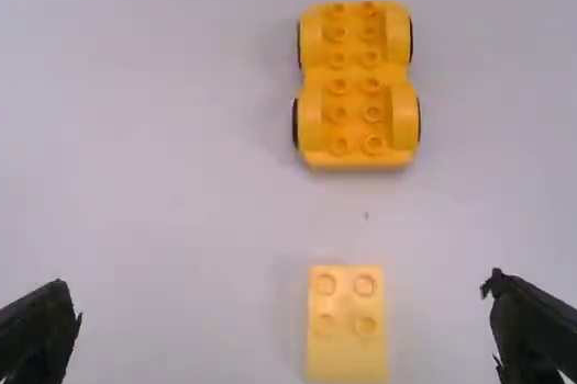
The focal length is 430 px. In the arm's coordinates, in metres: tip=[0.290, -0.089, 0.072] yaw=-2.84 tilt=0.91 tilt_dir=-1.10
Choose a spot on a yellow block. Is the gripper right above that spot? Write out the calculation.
Yellow block: at (346, 330)
Where the gripper would land: (330, 321)
Offset right in the picture ~ 0.006 m
Offset up in the picture ~ -0.003 m
Picture right, in the arm's axes = (cos(yaw), sin(yaw)) = (cos(-2.84), sin(-2.84)) = (-0.955, -0.297)
Picture up, in the arm's axes = (-sin(yaw), cos(yaw)) = (0.297, -0.955)
Move = offset right * picture right + offset up * picture up = 0.006 * (-0.955, -0.297) + (-0.003) * (0.297, -0.955) = (-0.007, 0.001) m
Goal = tip + move = (0.290, -0.089) + (-0.007, 0.001) = (0.283, -0.088) m
Length of the move = sqrt((-0.007)**2 + 0.001**2) = 0.007 m
Lined up (within 0.02 m)? 0.007 < 0.02, so yes
